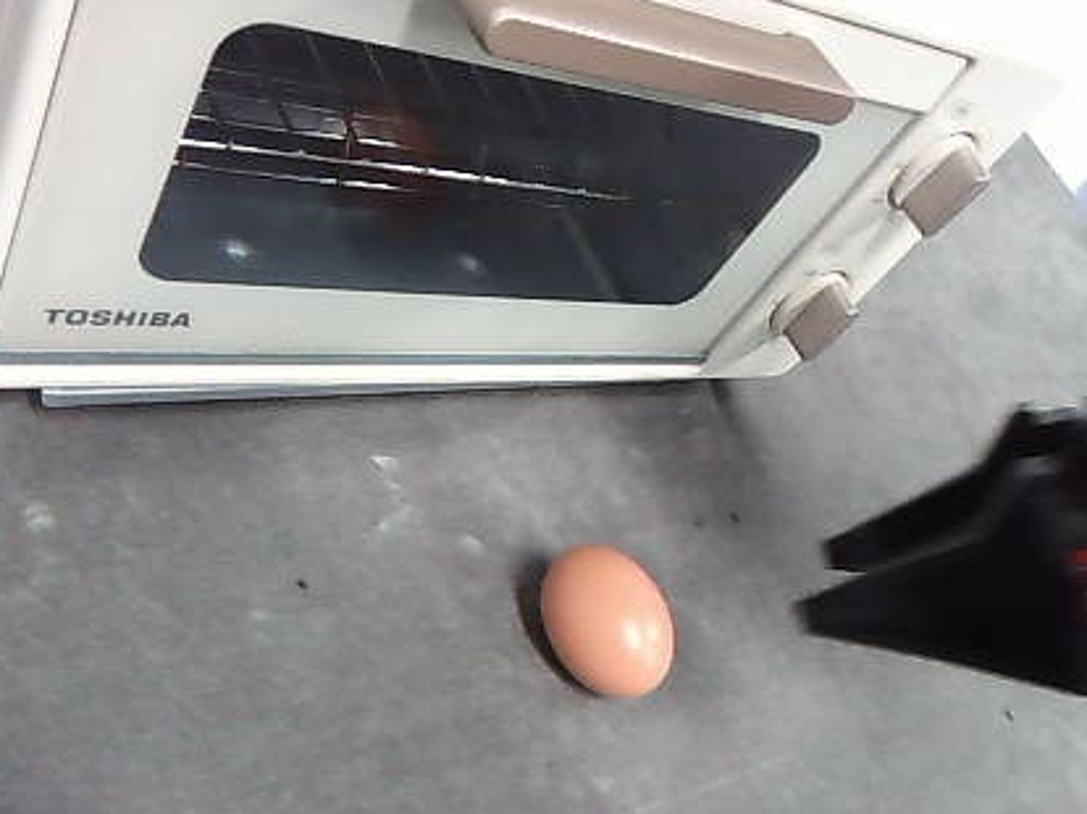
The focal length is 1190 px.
Planning a pinch grasp on the egg: how wide is it? Round it. 5 cm
Tell me which of the egg and the oven is more distant from the lens. the egg
